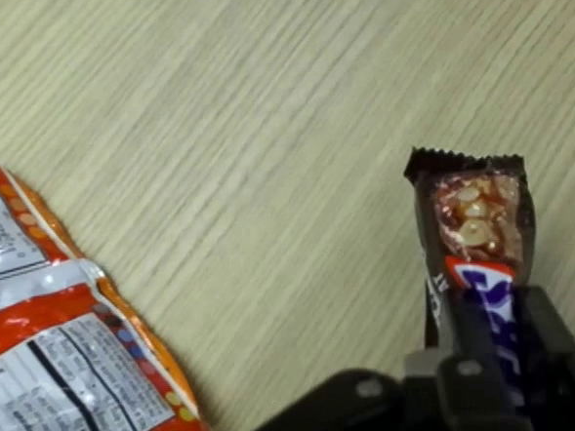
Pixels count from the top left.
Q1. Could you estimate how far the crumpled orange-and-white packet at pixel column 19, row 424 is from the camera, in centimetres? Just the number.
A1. 19.7

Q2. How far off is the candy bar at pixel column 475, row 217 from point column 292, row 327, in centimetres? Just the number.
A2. 8.5

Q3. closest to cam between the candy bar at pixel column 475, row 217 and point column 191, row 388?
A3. candy bar at pixel column 475, row 217

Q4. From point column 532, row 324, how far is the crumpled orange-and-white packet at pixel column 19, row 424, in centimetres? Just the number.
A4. 13.8

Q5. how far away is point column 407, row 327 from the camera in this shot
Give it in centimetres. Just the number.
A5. 22.7

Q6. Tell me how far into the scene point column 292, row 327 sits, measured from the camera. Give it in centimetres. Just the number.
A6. 23.4

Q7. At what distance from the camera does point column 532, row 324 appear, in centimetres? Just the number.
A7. 14.1

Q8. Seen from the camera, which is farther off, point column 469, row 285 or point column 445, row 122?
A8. point column 445, row 122

